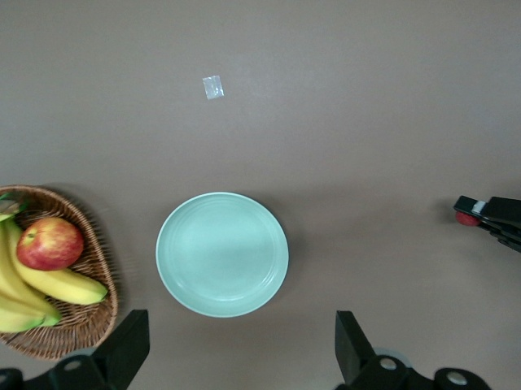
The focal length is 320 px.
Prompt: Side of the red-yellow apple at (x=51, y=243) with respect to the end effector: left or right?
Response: Left.

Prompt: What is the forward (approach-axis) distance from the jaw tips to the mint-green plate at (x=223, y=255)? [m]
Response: 0.324 meters.

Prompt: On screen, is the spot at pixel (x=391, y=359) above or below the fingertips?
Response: Below.

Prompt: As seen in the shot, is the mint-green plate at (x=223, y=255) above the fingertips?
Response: Yes.

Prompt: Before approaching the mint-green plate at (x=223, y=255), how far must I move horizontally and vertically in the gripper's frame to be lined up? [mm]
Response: 52 millimeters left; 55 millimeters down.

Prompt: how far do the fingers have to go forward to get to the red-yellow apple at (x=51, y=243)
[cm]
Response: 25.1 centimeters.

